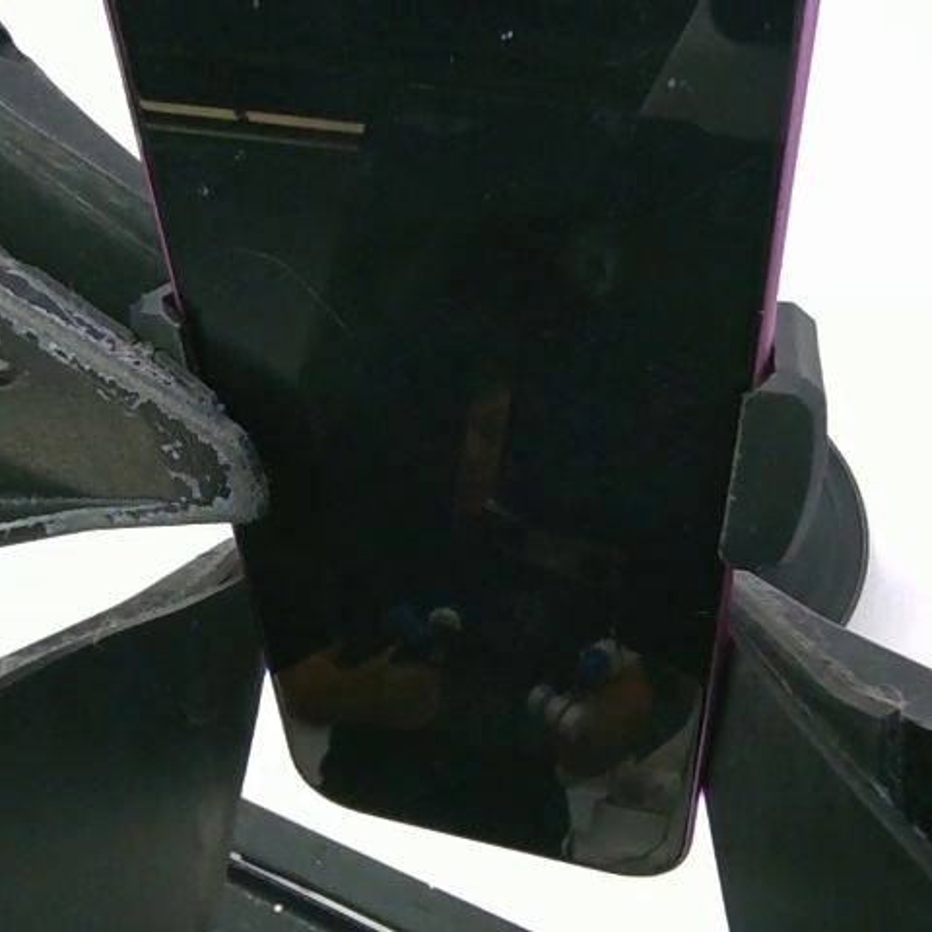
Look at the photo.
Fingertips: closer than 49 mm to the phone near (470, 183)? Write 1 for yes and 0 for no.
0
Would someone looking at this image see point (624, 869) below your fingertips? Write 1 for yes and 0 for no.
1
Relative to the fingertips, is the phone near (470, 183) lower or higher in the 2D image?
higher
